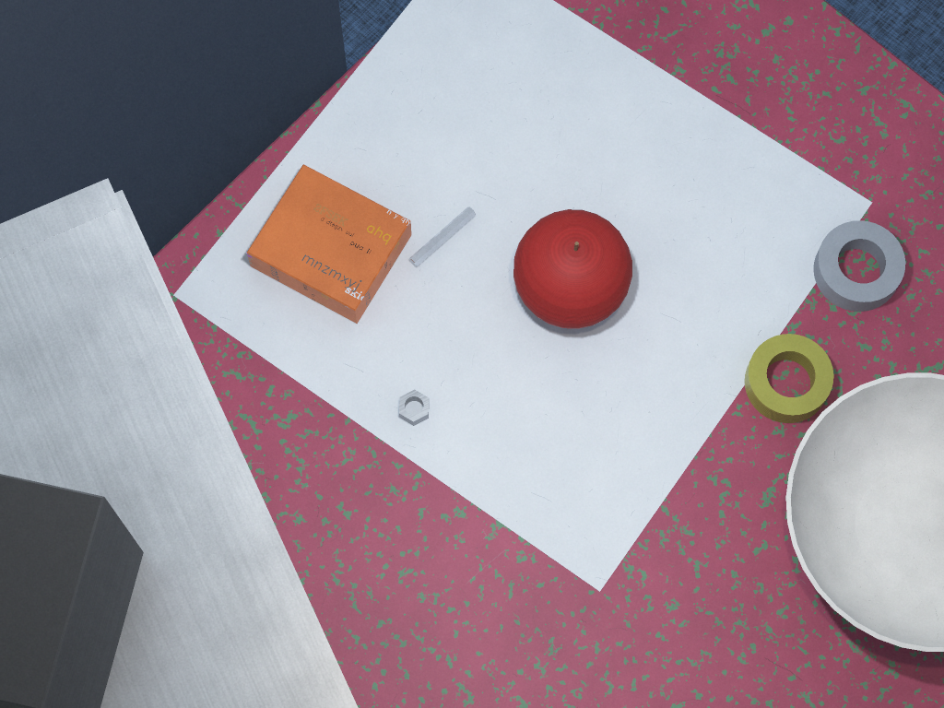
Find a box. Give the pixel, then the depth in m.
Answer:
(329, 243), 1.308 m

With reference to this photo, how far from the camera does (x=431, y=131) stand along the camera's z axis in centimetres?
136.4

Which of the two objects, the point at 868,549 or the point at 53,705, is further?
the point at 868,549

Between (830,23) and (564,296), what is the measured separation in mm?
306

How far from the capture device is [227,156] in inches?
88.29

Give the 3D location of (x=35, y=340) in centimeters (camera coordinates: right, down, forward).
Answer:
(-18.2, -0.6, 82.0)

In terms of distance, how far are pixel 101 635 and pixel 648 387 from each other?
62.2cm

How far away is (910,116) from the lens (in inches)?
53.96

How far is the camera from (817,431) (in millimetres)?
1251

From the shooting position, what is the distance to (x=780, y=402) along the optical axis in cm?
128.5

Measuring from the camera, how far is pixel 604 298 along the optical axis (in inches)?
49.88

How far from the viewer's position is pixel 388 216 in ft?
4.313

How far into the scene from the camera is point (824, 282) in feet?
4.311

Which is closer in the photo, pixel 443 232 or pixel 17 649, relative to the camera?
pixel 17 649

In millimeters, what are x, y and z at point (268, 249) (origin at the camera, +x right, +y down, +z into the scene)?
(-135, -69, 1307)

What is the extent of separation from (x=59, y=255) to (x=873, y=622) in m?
0.618

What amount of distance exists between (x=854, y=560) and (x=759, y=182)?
10.63 inches

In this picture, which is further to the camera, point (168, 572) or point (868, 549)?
point (868, 549)
